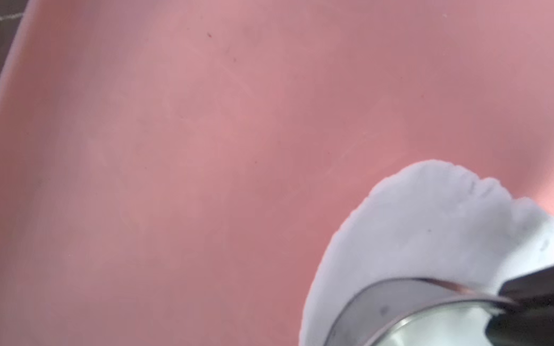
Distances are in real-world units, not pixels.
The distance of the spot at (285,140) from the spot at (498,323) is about 3.2 in.
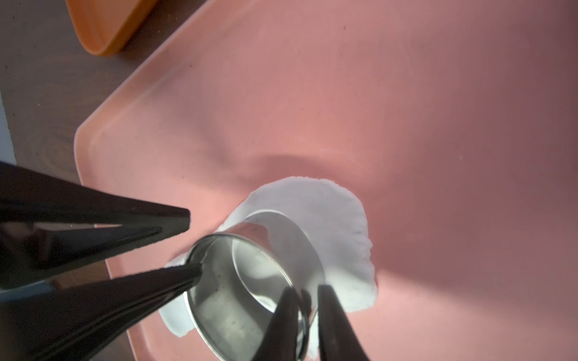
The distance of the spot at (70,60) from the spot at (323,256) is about 13.3 in.
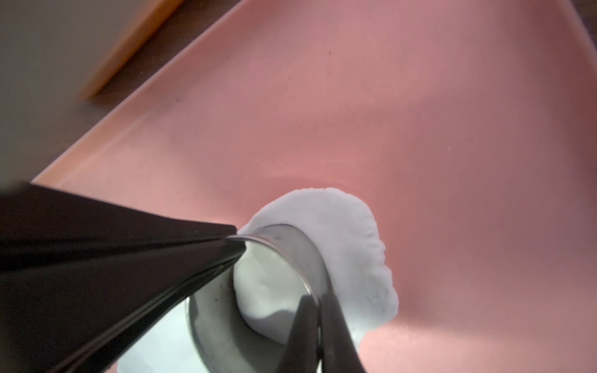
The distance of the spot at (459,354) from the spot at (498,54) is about 5.8 in.
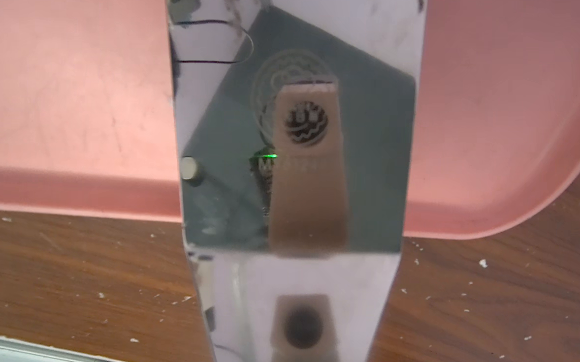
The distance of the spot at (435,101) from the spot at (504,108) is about 1.2 in.
